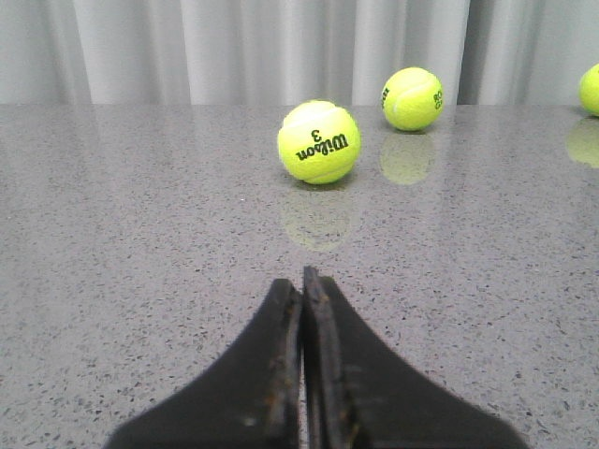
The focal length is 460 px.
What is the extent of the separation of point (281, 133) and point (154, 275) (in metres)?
0.15

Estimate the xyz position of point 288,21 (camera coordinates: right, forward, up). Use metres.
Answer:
(-0.015, 0.581, 0.230)

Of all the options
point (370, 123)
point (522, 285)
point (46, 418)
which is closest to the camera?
point (46, 418)

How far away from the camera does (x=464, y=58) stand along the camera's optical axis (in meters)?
0.62

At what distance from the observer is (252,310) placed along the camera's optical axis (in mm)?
236

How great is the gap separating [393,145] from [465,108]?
195 millimetres

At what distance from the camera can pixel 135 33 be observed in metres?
0.61

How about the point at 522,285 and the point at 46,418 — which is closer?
the point at 46,418

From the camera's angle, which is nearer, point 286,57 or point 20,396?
point 20,396

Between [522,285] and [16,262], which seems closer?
[522,285]

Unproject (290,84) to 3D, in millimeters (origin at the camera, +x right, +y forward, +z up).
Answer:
(-13, 620, 161)

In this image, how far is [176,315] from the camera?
0.23m

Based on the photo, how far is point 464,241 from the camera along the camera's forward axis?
0.969 feet

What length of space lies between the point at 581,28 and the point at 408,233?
0.48 meters

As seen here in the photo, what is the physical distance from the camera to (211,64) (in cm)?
61.7

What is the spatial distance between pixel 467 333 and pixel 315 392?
5.91 inches

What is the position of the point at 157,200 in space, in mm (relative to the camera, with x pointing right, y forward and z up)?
(-111, 357, 2)

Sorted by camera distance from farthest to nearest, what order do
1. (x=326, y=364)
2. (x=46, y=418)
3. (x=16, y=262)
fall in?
(x=16, y=262) → (x=46, y=418) → (x=326, y=364)

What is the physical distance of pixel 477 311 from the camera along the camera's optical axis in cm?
23.3

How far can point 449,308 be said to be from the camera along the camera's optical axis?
236mm

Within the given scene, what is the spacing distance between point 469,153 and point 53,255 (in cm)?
36.1

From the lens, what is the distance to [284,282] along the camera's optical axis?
0.11m

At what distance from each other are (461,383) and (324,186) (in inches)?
8.30
